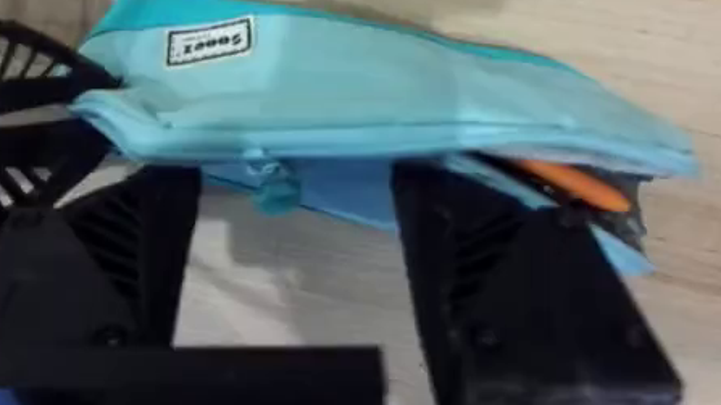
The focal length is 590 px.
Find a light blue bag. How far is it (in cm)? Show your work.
Location: (283, 94)
Edges: (125, 84), (695, 171)
Size in the image = sqrt((695 - 125)^2 + (171 - 84)^2) = 577 px
Real size ≈ 20.6 cm
Distance from the camera = focal length * real size / size in the image = 590 * 20.6 / 577 = 21.1 cm
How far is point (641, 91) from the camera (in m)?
0.268
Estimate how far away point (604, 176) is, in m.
0.226
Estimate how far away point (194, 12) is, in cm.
22.8
